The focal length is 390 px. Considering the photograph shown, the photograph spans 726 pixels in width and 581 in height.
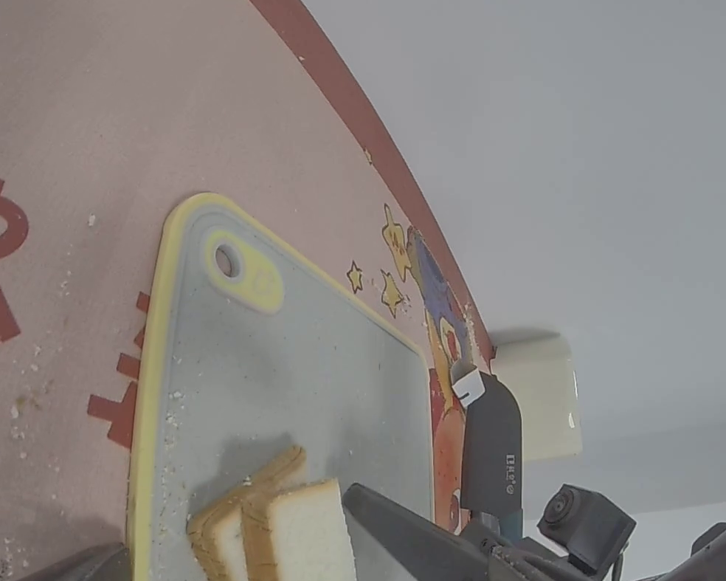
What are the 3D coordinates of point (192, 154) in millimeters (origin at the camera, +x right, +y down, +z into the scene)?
(-64, -56, 140)

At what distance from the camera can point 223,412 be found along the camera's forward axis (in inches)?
4.57

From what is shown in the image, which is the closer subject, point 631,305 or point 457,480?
point 457,480

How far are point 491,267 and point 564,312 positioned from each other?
0.713 feet

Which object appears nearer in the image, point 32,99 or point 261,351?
point 32,99

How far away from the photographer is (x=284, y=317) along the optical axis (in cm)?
16.3

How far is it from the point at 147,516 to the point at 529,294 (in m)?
0.70

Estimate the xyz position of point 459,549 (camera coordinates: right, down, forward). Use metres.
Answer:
(0.045, 0.107, 0.139)

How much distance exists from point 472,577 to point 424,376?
194mm

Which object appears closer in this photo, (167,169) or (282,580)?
(282,580)

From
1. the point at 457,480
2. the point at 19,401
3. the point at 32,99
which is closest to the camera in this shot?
the point at 19,401

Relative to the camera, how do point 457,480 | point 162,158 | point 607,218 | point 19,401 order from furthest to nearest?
point 607,218 > point 457,480 > point 162,158 > point 19,401

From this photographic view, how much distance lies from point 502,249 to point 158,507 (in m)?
0.59

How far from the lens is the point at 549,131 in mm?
426

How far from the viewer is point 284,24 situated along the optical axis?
0.875ft

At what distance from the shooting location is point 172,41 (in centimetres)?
14.6

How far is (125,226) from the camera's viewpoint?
10.3 centimetres

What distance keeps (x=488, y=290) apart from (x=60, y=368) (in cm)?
67.5

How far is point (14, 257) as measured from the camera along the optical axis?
2.75 inches

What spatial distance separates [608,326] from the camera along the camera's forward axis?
75.1 centimetres

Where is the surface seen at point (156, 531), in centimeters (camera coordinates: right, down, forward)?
(-5.5, 6.4, 8.0)

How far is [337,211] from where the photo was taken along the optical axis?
0.821ft

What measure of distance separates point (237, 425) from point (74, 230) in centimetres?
8.1
